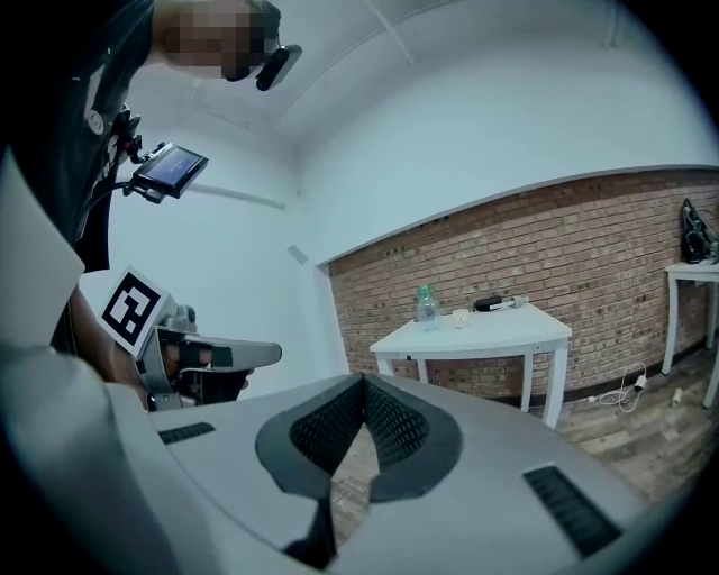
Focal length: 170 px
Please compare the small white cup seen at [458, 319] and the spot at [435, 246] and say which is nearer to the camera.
small white cup seen at [458, 319]

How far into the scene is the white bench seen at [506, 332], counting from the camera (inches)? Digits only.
20.6

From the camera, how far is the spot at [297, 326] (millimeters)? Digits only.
1557

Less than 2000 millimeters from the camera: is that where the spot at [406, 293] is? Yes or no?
yes

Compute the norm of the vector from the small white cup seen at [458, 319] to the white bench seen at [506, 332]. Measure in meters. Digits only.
0.210

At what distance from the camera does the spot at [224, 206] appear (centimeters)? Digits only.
113.4

